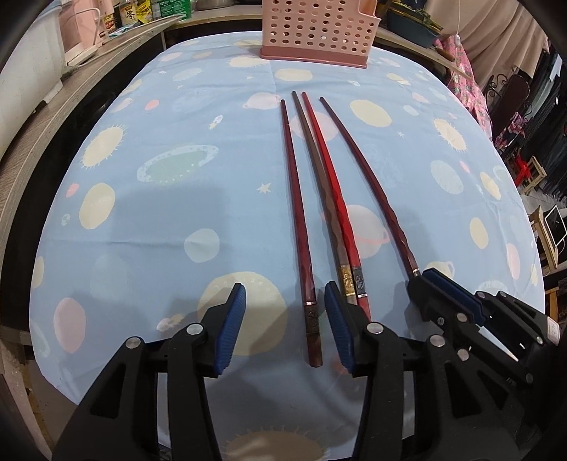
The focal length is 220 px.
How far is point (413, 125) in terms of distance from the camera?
21.6cm

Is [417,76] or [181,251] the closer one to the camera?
[181,251]

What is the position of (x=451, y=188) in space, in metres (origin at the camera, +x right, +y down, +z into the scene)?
(0.177, -0.044, 0.178)

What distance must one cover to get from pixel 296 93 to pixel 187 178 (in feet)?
0.516

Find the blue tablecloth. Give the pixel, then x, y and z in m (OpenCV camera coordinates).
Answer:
[141, 220], at (-0.108, -0.007, 0.140)

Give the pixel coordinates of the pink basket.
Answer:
[319,34]

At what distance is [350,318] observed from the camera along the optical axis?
0.083m

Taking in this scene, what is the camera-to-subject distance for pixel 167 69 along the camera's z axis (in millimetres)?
249

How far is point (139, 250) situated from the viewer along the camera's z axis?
5.14 inches

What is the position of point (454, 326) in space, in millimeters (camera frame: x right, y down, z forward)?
(91, 51, 81)

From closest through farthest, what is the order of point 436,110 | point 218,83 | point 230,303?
1. point 230,303
2. point 218,83
3. point 436,110

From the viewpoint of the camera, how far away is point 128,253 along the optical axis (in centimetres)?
12.8

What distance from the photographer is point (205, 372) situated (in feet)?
0.201

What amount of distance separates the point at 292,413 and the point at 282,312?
66mm

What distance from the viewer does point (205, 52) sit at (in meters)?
0.279

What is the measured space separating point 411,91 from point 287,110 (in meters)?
0.249

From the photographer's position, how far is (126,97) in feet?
0.701

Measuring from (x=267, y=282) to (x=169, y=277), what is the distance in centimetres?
6.4

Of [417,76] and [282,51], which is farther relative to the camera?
[417,76]
